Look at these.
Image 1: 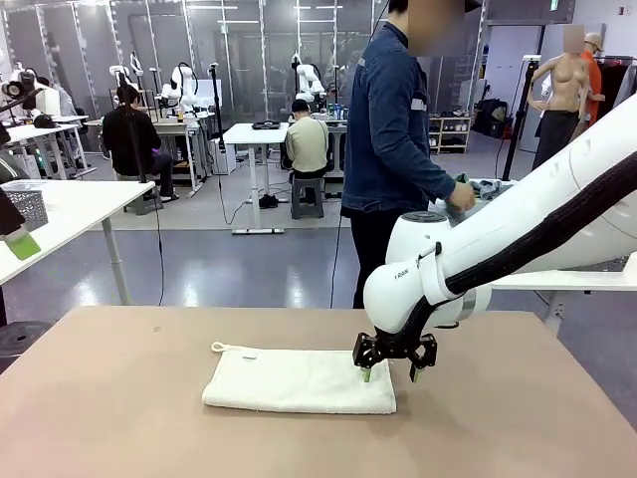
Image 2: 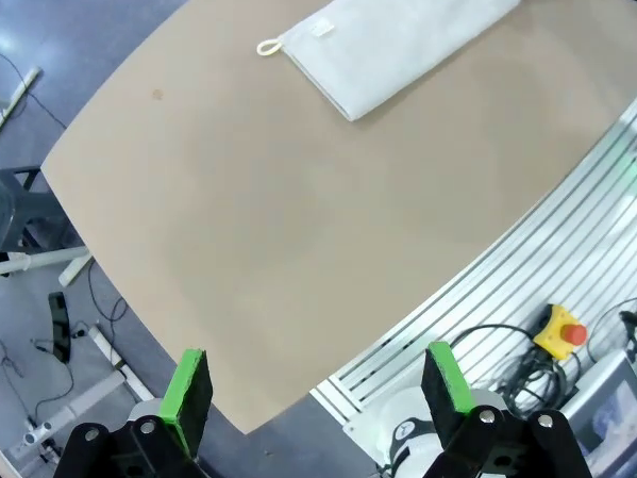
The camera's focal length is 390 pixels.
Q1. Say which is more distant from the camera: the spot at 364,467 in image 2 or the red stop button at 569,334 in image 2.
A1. My answer is the spot at 364,467 in image 2.

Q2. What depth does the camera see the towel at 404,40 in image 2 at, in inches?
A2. Roughly 19.6 inches from the viewpoint.

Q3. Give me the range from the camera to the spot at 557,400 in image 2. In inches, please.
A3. Somewhere near 24.5 inches.

